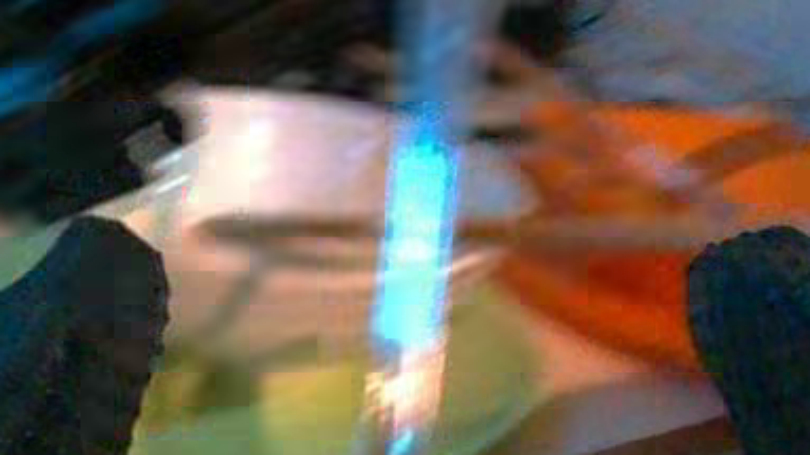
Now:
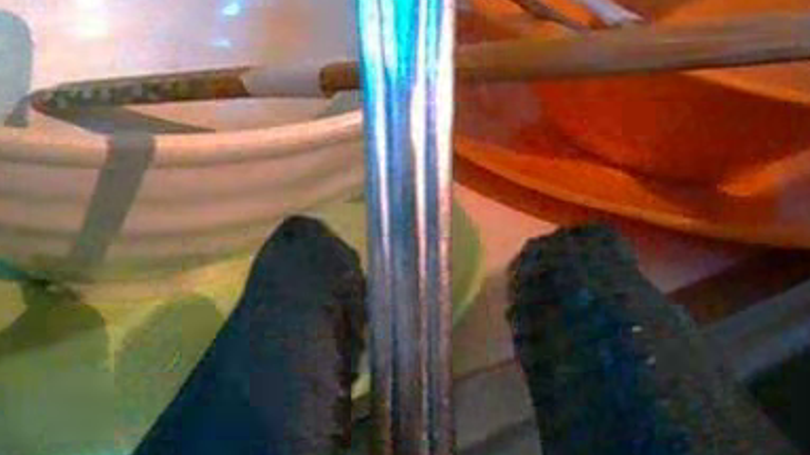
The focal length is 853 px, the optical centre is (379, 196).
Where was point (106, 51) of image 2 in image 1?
[256, 194]
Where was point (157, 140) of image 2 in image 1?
[306, 277]
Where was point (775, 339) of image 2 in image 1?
out of view
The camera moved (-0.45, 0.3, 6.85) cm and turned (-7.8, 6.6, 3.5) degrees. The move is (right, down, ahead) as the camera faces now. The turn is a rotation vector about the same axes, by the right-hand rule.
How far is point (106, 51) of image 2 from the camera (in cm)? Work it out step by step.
In image 1: (256, 194)
Lens distortion: small
With the camera's turn undone = (256, 194) rotated by (7.8, -6.6, -3.5) degrees = (148, 86)
Parallax in x = 148 - 106 = 42 px
Pixels from centre = 148 - 379 = -231 px
Depth = (focal length × move right - pixels from centre × move ahead) / parallax = (853 × (-0.45) - (-231) × 6.85) / 42 = (-383.85 - (-1582.35)) / 42 = 1198.5 / 42 = 28.5 cm
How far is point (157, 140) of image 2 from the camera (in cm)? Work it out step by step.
In image 1: (306, 277)
Lens distortion: small
With the camera's turn undone = (306, 277) rotated by (7.8, -6.6, -3.5) degrees = (208, 168)
Parallax in x = 208 - 157 = 51 px
Pixels from centre = 208 - 379 = -171 px
Depth = (focal length × move right - pixels from centre × move ahead) / parallax = (853 × (-0.45) - (-171) × 6.85) / 51 = (-383.85 - (-1171.35)) / 51 = 787.5 / 51 = 15.4 cm
